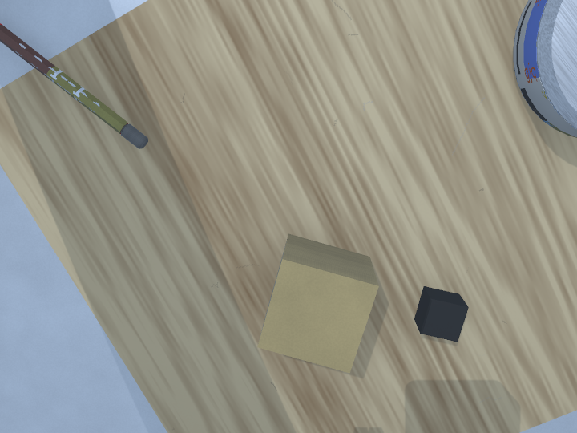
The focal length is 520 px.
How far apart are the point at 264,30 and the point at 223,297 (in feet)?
0.45

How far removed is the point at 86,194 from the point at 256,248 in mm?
91

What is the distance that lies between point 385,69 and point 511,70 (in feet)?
0.19

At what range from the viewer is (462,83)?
244mm

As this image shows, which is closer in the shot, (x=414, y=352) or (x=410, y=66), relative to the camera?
(x=410, y=66)

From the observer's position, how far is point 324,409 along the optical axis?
0.939ft

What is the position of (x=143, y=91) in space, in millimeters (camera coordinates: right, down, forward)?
(-71, -61, 254)

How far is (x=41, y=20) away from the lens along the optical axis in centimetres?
25.0

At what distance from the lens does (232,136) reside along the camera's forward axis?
0.841 feet

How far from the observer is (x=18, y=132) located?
0.862 ft

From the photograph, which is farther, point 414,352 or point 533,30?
point 414,352

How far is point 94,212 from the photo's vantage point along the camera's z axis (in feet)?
0.88

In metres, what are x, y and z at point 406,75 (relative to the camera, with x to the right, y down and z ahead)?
(0.056, -0.066, 0.245)

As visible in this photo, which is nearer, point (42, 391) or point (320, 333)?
point (320, 333)

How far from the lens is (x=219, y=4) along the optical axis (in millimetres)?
243

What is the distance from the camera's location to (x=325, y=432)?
289 millimetres

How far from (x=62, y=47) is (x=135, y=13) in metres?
0.04
